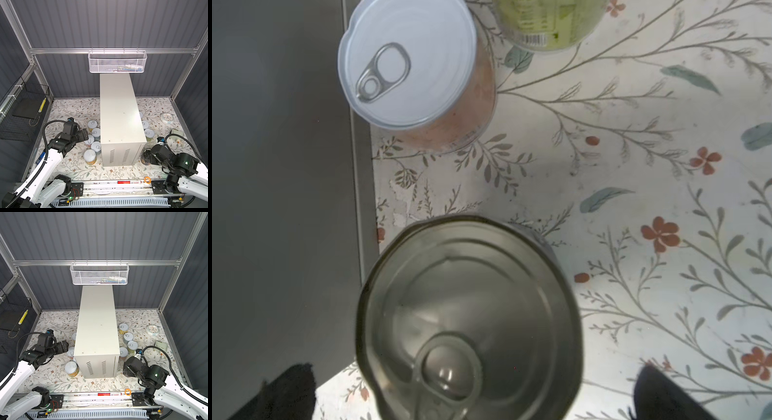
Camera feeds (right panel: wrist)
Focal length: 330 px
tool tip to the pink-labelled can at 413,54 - 14 centimetres.
